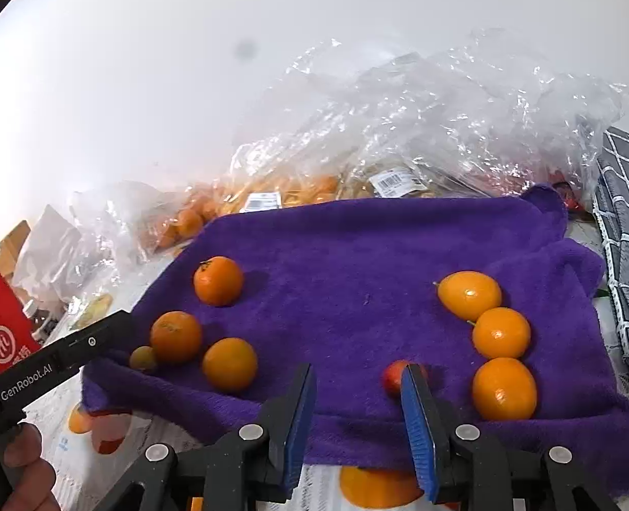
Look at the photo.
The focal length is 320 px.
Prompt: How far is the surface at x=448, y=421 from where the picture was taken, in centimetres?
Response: It's about 7.4 centimetres away.

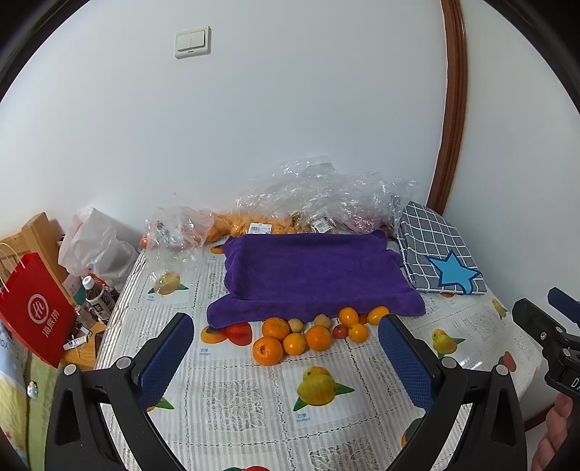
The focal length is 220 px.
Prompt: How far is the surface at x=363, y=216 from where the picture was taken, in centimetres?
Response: It's about 56.0 centimetres away.

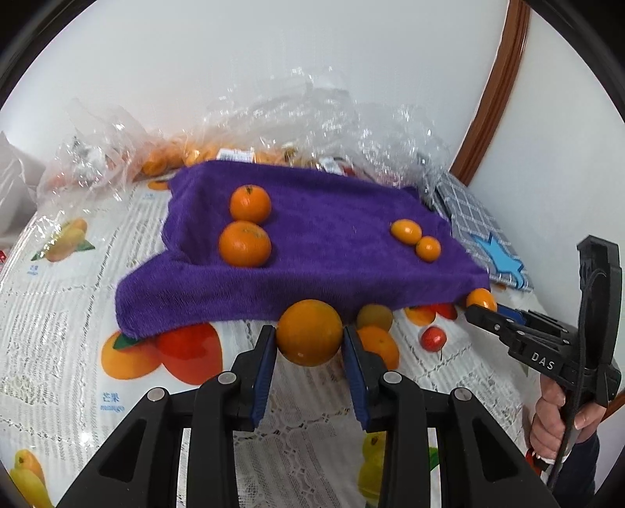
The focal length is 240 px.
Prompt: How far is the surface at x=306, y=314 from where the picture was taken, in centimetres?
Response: It's about 11.1 centimetres away.

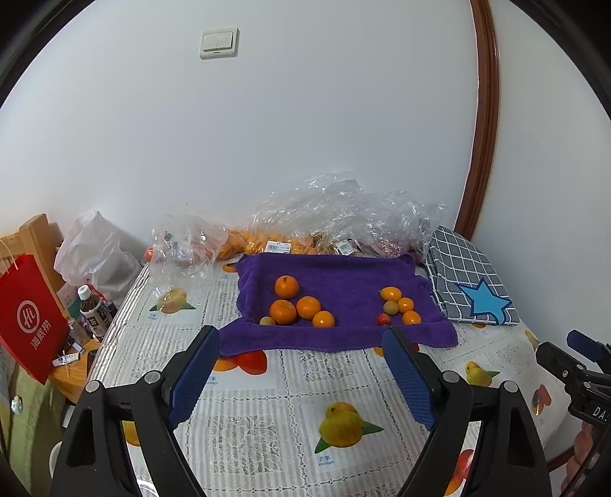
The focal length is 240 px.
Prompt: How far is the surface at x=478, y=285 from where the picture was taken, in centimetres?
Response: It's about 45.3 centimetres away.

